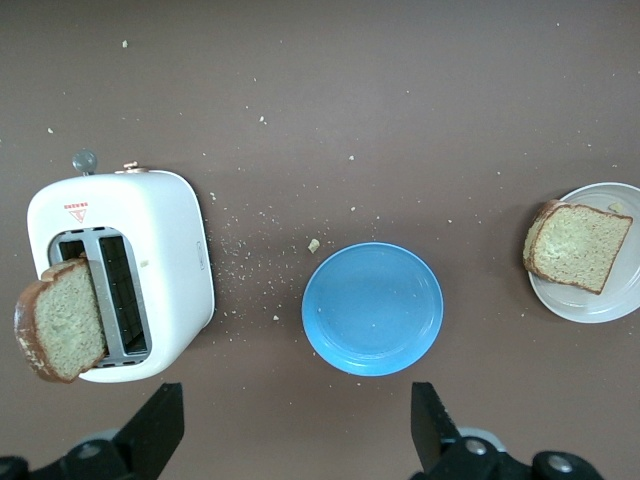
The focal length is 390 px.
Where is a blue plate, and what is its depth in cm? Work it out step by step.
Position in the image: (372, 300)
Edges: (302, 309), (442, 309)
Apparent size = 442 − 302 = 140 px
Physical size ≈ 19.7 cm
Depth = focal length × physical size / apparent size = 390 × 19.7 / 140 = 54.9 cm
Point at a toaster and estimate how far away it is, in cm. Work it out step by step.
Position in the image: (132, 219)
Edges: (101, 174), (151, 375)
Apparent size = √((151 − 101)² + (375 − 174)²) = 207 px
Physical size ≈ 21.5 cm
Depth = focal length × physical size / apparent size = 390 × 21.5 / 207 = 40.5 cm
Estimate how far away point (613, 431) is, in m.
0.602
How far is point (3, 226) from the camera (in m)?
0.547
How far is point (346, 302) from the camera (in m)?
0.559
